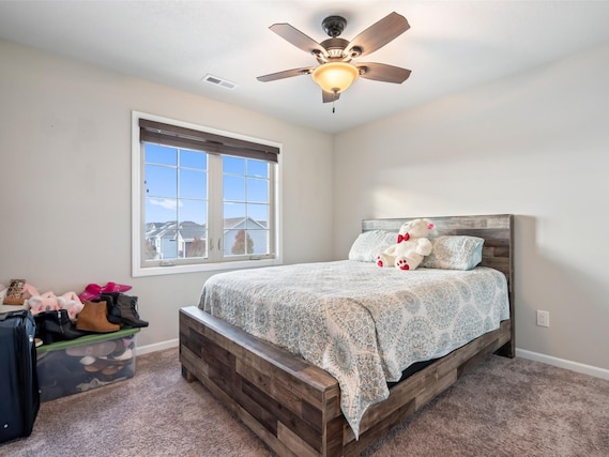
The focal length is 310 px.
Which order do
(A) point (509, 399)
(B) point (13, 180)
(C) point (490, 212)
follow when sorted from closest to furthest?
(A) point (509, 399) → (B) point (13, 180) → (C) point (490, 212)

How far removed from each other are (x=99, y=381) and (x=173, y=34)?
8.09 feet

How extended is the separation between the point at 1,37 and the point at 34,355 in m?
2.18

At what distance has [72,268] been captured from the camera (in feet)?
8.08

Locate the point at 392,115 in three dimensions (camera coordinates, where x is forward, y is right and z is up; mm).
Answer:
(3559, 1029, 1323)

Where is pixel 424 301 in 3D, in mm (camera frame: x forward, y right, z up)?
(1669, 660, -399)

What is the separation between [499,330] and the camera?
2372 millimetres

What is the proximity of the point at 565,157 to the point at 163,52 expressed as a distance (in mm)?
3232

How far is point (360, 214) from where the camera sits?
157 inches

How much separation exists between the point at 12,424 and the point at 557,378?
3388mm

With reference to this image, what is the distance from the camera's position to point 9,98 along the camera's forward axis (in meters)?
2.25

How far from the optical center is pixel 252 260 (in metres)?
3.51

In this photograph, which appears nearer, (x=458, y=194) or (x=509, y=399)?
(x=509, y=399)

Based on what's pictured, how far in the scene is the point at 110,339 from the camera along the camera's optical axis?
220 centimetres

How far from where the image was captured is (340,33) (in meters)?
2.05

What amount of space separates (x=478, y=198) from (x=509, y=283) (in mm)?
807

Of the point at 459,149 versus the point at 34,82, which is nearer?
the point at 34,82

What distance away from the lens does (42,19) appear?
2.04 metres

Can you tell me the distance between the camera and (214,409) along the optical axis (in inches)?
73.5

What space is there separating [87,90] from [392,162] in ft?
9.86

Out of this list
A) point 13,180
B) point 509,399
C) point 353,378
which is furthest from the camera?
point 13,180

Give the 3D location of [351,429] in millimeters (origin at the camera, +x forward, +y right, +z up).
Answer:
(1265, 197, -830)

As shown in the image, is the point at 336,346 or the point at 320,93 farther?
the point at 320,93
